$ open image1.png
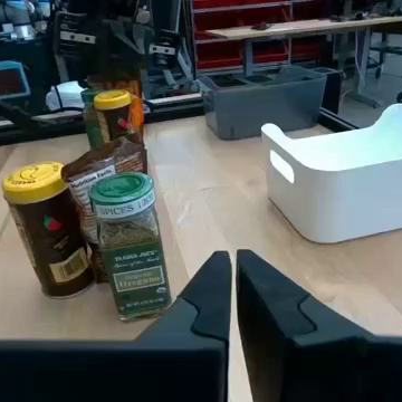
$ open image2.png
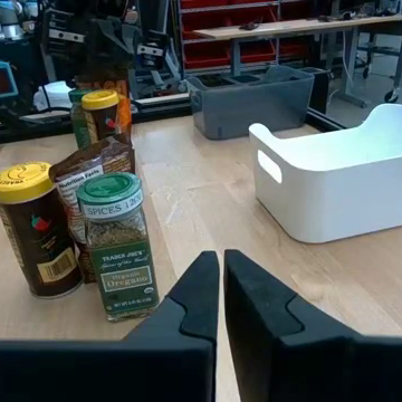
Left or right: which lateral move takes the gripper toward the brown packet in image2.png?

left

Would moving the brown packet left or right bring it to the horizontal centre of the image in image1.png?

right

